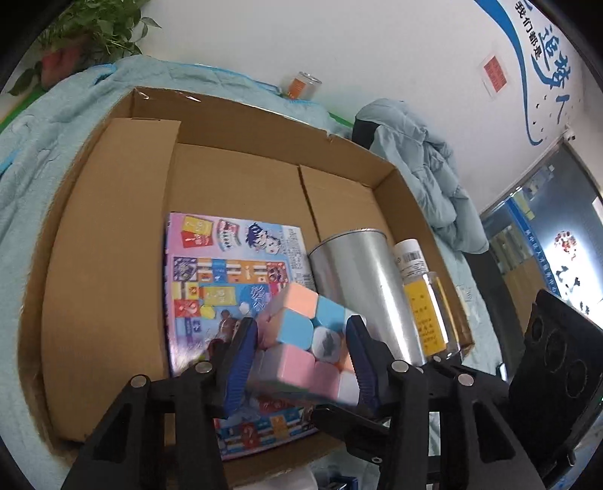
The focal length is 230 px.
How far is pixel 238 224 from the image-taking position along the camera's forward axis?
0.732 feet

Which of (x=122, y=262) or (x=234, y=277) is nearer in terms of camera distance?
(x=122, y=262)

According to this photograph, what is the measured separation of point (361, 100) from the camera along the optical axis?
0.848 m

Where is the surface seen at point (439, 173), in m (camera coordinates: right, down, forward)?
(0.401, -0.252, 0.551)

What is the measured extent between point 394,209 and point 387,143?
20.6 centimetres

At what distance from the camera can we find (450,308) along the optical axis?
33.5 cm

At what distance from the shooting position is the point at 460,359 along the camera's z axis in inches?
8.81

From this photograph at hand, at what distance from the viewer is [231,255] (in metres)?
0.203

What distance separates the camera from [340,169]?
438 millimetres

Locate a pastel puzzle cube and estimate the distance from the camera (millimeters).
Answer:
(309,339), 104 millimeters

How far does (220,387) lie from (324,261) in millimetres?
178

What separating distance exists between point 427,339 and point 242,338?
0.741ft

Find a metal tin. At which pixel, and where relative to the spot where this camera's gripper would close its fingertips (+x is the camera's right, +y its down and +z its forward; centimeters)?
[362, 287], offset (5.8, -1.1, 7.9)

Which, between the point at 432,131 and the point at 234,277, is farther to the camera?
the point at 432,131

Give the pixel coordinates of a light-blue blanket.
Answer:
(45, 143)

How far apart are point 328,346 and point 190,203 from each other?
0.782ft

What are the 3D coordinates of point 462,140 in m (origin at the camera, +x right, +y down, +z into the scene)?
(1.108, -0.827, 1.137)

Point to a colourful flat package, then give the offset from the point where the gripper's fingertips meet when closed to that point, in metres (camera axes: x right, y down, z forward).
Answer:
(226,271), offset (-0.063, -0.026, 0.063)

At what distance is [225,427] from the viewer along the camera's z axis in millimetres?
130

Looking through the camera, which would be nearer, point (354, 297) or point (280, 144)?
point (354, 297)

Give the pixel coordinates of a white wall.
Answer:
(339,45)

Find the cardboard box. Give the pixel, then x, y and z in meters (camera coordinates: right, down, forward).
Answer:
(113, 245), at (-0.128, -0.011, 0.121)

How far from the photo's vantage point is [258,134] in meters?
0.332
